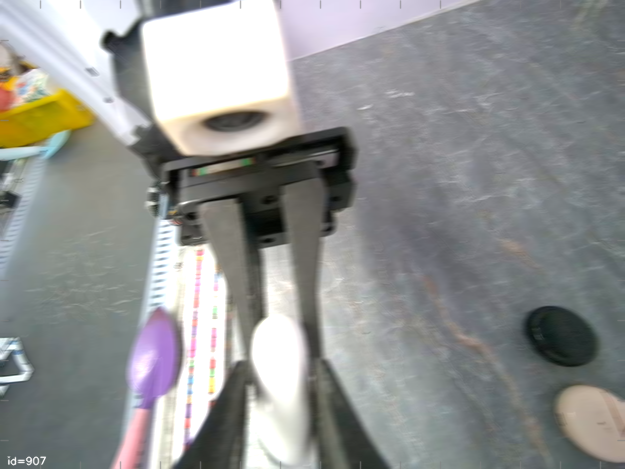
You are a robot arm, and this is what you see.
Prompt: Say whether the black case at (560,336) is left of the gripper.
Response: No

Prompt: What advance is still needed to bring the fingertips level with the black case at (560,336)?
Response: Around 10.8 centimeters

